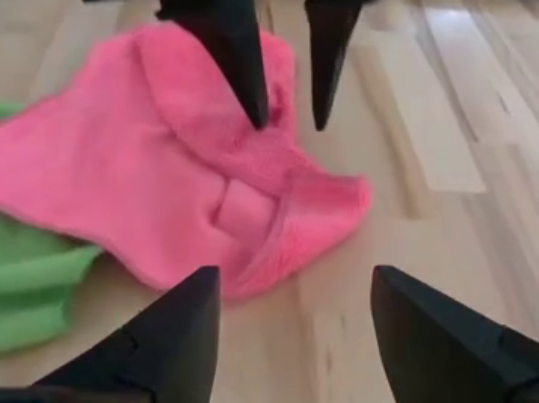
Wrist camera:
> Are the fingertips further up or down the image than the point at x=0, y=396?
In the image, the fingertips appear further up.
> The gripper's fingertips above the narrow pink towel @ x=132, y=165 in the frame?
No.
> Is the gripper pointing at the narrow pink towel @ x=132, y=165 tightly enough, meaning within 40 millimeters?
no
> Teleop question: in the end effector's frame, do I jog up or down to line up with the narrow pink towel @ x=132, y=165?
Go down.
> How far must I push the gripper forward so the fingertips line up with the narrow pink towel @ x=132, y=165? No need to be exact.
19 centimeters ahead.
